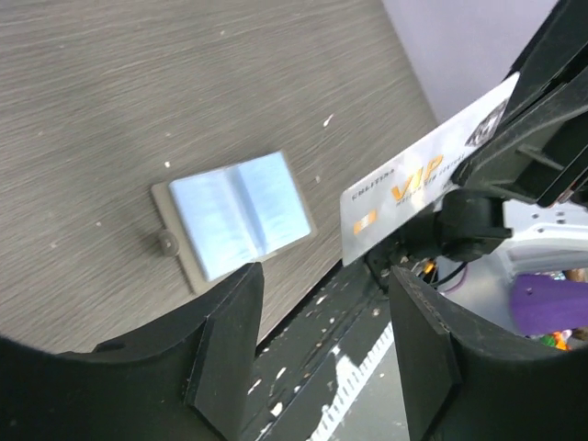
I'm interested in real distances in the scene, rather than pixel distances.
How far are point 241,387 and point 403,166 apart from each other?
3.43 inches

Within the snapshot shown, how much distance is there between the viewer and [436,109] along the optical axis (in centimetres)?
72.9

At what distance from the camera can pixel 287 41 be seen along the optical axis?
0.506 metres

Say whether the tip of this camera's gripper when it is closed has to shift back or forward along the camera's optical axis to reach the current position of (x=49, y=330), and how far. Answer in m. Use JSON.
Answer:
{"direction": "forward", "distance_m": 0.145}

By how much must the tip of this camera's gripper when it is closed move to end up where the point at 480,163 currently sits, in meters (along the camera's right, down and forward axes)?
(0.068, -0.043, 0.012)

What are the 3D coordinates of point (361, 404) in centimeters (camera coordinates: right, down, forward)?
(8.0, 21.7, 46.0)

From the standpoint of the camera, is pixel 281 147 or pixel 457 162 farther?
pixel 281 147

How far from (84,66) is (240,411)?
0.334 meters

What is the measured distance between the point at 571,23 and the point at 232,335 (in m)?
0.211

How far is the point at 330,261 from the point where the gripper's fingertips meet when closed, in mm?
332

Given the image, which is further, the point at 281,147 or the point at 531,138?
the point at 281,147

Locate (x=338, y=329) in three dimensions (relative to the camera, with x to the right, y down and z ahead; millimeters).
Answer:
(53, 128, 462)

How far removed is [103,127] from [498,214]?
0.427m

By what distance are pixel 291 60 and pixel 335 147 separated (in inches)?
4.83

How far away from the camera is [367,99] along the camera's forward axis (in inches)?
23.27

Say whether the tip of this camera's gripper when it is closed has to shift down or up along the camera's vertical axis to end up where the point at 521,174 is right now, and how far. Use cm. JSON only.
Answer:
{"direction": "up", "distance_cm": 4.3}

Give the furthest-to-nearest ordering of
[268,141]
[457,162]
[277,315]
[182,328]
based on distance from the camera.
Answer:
[268,141] > [277,315] > [457,162] > [182,328]

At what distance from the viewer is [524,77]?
17.9 cm

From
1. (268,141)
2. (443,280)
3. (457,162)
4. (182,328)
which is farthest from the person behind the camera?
(443,280)

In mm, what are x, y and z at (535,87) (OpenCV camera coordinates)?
(114, -63, 176)

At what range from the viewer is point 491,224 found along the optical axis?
45.4 centimetres

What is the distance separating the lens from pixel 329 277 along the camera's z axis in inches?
18.70

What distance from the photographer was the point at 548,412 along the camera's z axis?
44mm

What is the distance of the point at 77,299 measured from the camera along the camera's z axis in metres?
0.308

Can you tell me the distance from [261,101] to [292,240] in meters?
0.164

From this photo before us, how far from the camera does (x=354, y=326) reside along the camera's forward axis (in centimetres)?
47.7

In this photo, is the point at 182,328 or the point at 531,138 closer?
the point at 182,328
